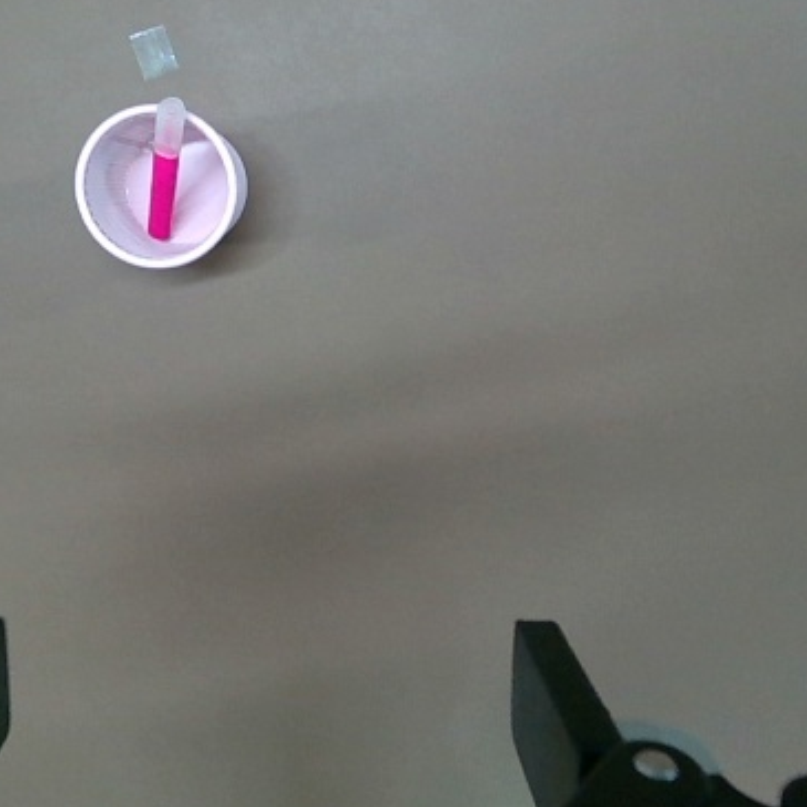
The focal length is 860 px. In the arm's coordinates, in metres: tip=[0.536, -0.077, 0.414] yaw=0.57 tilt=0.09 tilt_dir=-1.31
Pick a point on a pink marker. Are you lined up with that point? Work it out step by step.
Pink marker: pixel (171, 109)
Going straight down, the gripper lands at: (320, 296)
Error right in the picture ≈ -0.075 m
Error up in the picture ≈ 0.118 m
Picture right, in the arm's axes = (cos(yaw), sin(yaw)) = (cos(0.57), sin(0.57)) = (0.842, 0.540)
Picture up, in the arm's axes = (-sin(yaw), cos(yaw)) = (-0.540, 0.842)
Move = error right × picture right + error up × picture up = -0.075 × (0.842, 0.540) + 0.118 × (-0.540, 0.842) = (-0.127, 0.059) m
New position = tip + move = (0.536, -0.077) + (-0.127, 0.059) = (0.409, -0.018) m
Distance to move = √((-0.127)² + 0.059²) = 0.140 m
Lined up (within 0.02 m)? 0.140 ≥ 0.02, so no
